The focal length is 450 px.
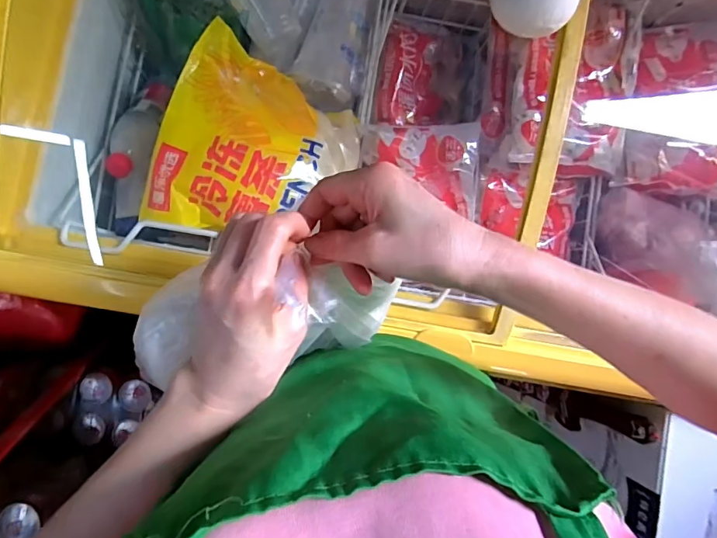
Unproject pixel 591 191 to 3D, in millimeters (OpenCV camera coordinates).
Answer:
(355, -121, 722)

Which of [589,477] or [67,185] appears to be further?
[67,185]

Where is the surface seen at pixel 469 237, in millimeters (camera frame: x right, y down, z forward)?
(63, -19, 267)

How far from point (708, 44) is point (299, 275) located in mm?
735

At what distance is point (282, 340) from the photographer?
27.8 cm

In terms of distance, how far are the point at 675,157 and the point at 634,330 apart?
52.0 centimetres

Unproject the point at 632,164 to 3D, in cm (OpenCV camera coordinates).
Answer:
(39.3, -15.2, 68.4)

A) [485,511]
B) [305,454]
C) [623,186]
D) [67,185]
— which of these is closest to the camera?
[485,511]

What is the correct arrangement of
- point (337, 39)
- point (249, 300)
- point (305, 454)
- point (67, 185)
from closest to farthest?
point (305, 454)
point (249, 300)
point (67, 185)
point (337, 39)

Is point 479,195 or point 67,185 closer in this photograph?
point 67,185

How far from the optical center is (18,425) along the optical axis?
57.7cm

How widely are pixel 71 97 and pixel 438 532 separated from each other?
1.968 ft

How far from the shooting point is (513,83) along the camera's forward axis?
2.121 feet

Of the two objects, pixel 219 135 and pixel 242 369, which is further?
pixel 219 135

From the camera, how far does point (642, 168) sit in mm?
686

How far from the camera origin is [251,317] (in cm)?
25.4

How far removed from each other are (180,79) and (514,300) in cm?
48.0

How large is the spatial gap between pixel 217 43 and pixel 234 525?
53.5cm

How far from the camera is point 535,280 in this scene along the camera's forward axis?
268mm

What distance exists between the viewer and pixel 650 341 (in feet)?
0.906

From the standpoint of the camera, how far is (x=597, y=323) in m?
0.279

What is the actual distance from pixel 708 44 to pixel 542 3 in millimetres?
436

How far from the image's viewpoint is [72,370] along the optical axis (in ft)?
2.329
